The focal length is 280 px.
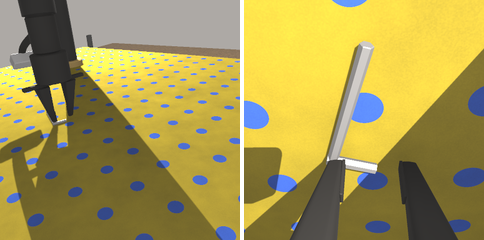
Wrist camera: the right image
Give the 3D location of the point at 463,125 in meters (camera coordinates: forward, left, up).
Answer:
(0.128, -0.045, -0.002)

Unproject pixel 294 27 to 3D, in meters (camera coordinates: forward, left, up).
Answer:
(0.098, 0.025, 0.033)

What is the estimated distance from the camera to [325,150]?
0.461ft

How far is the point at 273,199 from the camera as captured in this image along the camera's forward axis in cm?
17.2

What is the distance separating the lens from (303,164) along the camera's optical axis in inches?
5.86

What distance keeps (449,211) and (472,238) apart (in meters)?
0.04

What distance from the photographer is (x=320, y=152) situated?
0.464 feet

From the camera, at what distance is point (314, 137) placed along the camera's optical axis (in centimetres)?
13.5

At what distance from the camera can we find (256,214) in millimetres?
185

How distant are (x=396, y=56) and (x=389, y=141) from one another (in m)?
0.05

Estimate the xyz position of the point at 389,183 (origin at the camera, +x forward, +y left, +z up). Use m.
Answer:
(0.158, -0.014, -0.036)

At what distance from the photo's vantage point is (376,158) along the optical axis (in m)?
0.14

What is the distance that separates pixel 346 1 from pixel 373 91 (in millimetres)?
37

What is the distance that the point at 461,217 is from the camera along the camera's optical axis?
180 millimetres

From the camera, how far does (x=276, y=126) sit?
0.428 feet

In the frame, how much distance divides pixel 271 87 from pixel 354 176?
0.07 m
